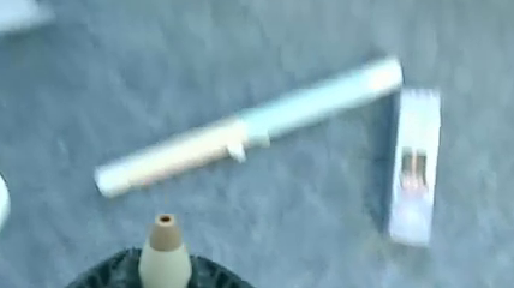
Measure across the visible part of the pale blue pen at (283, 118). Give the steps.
Physical size ≈ 14.3 cm
Edge pixels: (100, 189), (401, 74)
Size in pixels = √((401 - 100)² + (189 - 74)²) = 322 px
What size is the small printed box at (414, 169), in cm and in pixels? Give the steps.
Physical size ≈ 6.4 cm
Edge pixels: (408, 244), (421, 89)
Size in pixels = √((421 - 408)² + (244 - 89)²) = 156 px
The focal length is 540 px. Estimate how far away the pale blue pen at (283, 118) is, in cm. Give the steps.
Depth = focal length × physical size / size in pixels = 540 × 14.3 / 322 = 24.0 cm
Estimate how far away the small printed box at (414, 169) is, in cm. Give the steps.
Depth = focal length × physical size / size in pixels = 540 × 6.4 / 156 = 22.2 cm
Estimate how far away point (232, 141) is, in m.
0.240
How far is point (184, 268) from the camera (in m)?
0.115
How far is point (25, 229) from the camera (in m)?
0.262
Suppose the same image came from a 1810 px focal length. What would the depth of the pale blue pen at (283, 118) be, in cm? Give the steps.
Depth = focal length × physical size / size in pixels = 1810 × 14.3 / 322 = 80.4 cm
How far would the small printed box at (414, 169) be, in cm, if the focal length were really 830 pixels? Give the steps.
Depth = focal length × physical size / size in pixels = 830 × 6.4 / 156 = 34.1 cm
